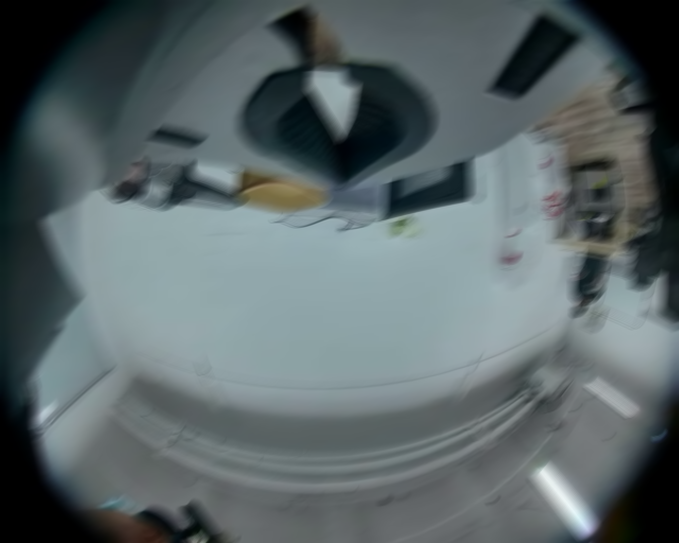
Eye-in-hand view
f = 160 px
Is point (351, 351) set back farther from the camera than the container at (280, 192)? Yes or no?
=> Yes.
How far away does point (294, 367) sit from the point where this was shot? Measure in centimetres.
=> Looks like 111.1cm.
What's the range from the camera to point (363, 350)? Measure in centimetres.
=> Maybe 112.7cm.
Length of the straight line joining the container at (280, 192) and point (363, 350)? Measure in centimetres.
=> That's roughly 116.7cm.
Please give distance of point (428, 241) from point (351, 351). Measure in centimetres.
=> That's roughly 96.1cm.
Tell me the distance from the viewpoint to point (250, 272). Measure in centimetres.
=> The camera is 93.6cm from point (250, 272).
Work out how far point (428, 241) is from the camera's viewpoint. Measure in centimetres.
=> It's 99.8cm away.
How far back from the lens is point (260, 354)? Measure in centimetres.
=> 106.6cm from the camera.
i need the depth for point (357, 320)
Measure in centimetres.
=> Point (357, 320) sits about 106.9cm away.
